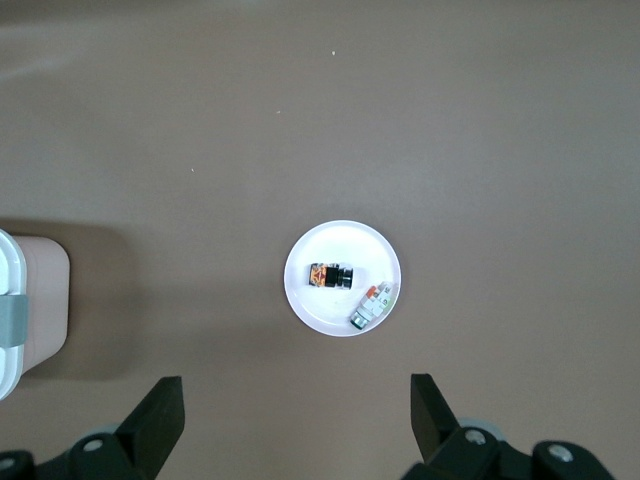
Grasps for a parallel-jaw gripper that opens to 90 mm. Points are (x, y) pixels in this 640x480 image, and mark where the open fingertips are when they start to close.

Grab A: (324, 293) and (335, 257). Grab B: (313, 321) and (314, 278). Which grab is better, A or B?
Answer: A

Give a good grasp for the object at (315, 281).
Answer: [[330, 258], [330, 290]]

